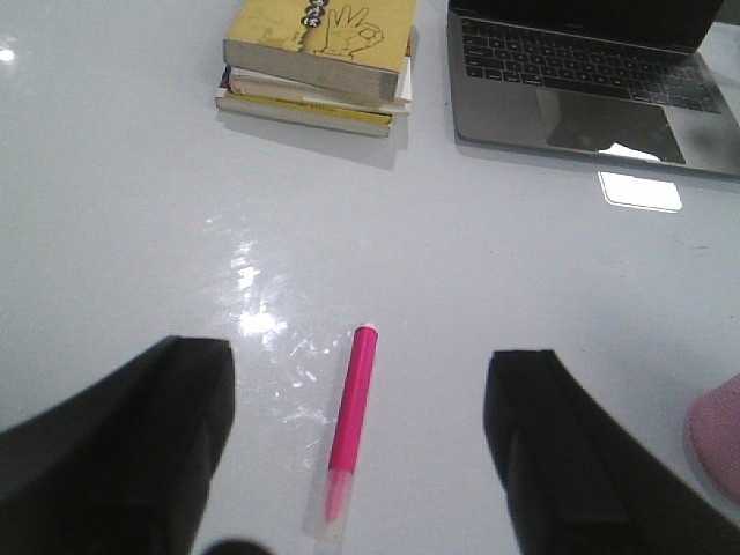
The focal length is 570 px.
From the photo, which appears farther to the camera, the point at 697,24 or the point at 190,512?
the point at 697,24

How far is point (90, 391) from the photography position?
0.288ft

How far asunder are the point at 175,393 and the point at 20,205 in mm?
384

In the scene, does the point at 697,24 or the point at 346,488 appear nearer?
the point at 346,488

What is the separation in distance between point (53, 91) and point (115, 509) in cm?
49.7

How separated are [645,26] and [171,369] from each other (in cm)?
70.4

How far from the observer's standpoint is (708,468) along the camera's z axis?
1.193ft

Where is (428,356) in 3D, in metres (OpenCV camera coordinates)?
(0.039, 0.071, 0.385)

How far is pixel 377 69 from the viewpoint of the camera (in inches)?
18.00

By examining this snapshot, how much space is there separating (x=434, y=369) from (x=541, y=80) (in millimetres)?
350

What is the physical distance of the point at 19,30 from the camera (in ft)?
1.71

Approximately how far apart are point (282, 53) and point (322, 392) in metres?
0.27

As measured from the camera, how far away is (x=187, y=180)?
444mm

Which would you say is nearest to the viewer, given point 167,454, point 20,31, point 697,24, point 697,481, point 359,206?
point 167,454

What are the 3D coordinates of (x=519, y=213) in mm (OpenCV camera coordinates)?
(125, -32, 479)

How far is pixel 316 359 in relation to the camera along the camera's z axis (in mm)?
372

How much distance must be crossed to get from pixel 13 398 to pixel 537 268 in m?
0.36

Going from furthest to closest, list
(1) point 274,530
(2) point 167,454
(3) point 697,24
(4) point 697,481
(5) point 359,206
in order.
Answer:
(3) point 697,24, (5) point 359,206, (4) point 697,481, (1) point 274,530, (2) point 167,454

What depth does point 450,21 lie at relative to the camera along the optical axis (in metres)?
0.62

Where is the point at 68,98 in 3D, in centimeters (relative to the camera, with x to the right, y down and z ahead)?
(-25.2, -12.8, 47.8)

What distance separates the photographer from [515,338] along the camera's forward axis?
404 millimetres

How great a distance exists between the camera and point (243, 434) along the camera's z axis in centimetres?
33.6

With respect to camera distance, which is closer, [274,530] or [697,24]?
[274,530]
